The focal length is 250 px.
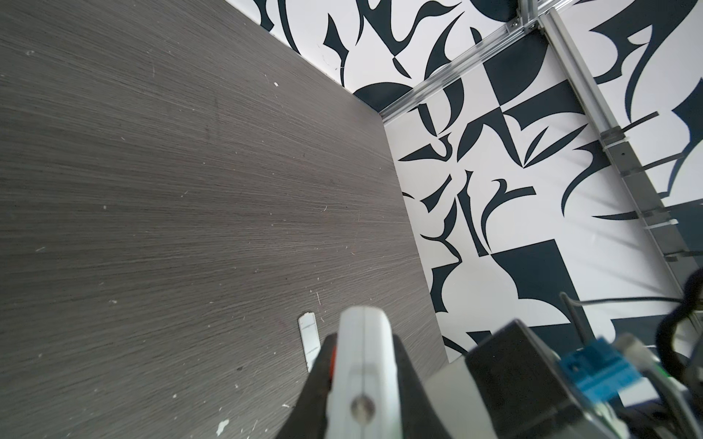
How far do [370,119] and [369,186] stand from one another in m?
0.224

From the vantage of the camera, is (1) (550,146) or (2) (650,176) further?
(1) (550,146)

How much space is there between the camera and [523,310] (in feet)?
1.873

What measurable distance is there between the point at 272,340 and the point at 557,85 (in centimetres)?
73.4

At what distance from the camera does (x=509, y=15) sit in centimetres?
58.5

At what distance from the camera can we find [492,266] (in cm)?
61.2

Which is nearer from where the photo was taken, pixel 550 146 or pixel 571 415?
pixel 571 415

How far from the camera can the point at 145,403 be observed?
0.597ft

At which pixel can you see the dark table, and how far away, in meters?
(151, 190), 0.226 meters

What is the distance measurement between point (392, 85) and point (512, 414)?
0.742 metres

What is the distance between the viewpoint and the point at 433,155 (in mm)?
716

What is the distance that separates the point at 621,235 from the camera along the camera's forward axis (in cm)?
48.5

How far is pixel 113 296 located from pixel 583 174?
0.755 m

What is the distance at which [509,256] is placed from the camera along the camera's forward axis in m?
0.593

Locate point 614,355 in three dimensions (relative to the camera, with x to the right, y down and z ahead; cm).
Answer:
(7.9, 4.2, 7.6)

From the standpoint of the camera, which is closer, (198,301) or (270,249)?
(198,301)

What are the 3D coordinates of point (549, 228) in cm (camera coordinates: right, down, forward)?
(42.4, 3.9, 55.2)

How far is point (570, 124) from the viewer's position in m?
0.542
